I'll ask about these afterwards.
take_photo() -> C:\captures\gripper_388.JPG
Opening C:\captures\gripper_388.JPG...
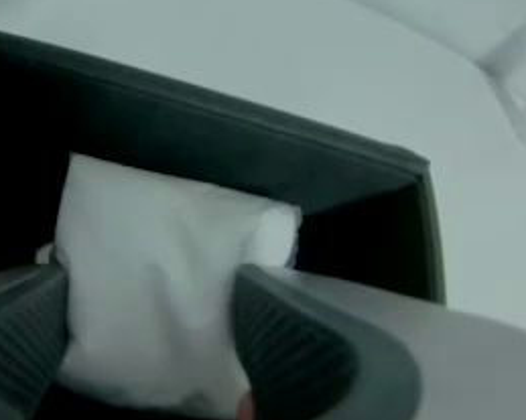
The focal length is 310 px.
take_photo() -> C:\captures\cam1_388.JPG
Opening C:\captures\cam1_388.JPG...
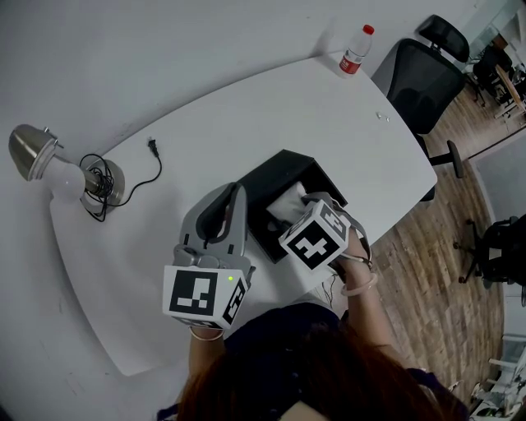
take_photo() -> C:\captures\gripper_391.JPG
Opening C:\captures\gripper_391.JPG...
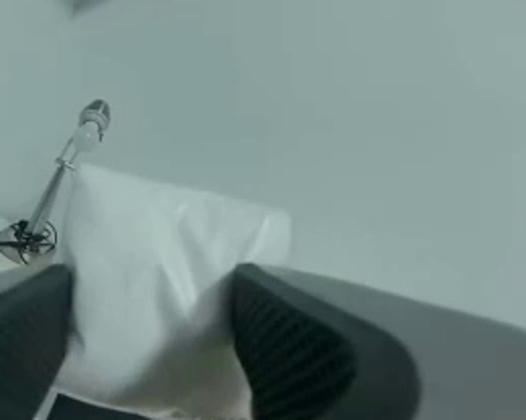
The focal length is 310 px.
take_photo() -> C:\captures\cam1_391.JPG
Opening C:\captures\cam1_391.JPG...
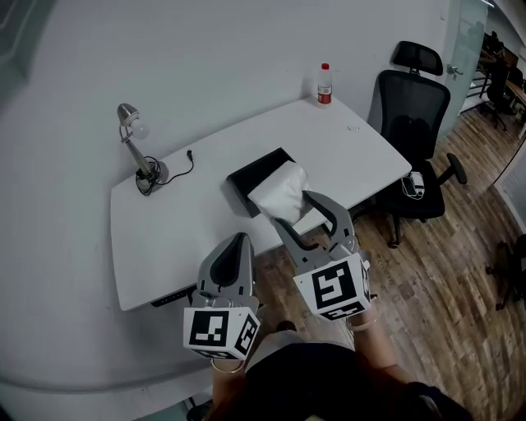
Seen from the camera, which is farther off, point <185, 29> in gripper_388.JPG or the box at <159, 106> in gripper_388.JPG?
point <185, 29> in gripper_388.JPG
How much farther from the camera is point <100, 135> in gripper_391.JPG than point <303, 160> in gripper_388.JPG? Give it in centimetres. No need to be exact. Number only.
36
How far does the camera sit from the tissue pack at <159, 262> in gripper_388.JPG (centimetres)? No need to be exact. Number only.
10
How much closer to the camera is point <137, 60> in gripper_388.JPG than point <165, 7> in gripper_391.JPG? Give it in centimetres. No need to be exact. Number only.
52
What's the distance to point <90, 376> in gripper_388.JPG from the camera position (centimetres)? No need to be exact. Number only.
10
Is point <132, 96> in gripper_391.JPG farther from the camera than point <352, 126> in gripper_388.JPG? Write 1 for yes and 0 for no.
1
